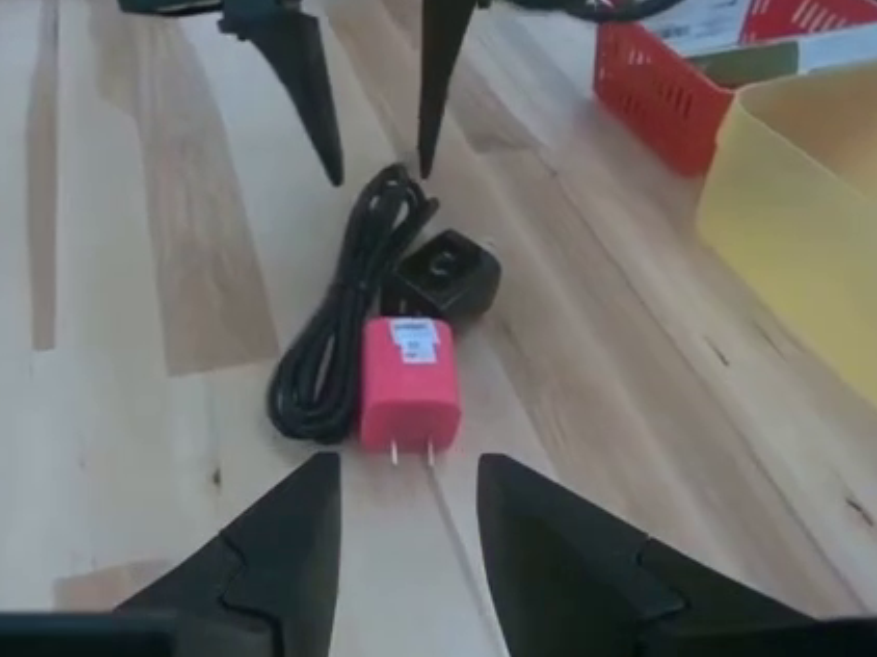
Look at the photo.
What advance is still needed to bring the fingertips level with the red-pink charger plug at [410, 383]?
roughly 11.6 cm

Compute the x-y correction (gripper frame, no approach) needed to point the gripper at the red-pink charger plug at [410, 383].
1.0 cm right and 3.2 cm down

